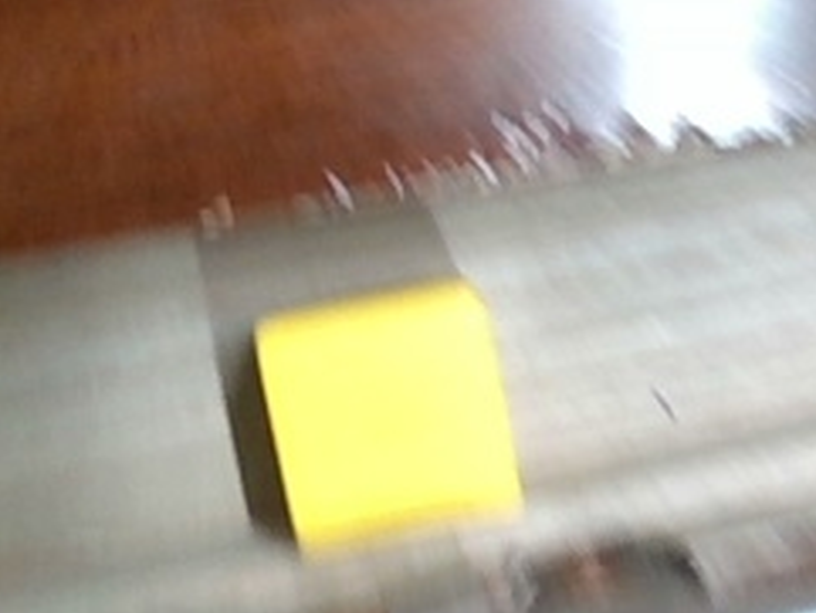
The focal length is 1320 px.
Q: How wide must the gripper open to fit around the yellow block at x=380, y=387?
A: Around 5 centimetres across.
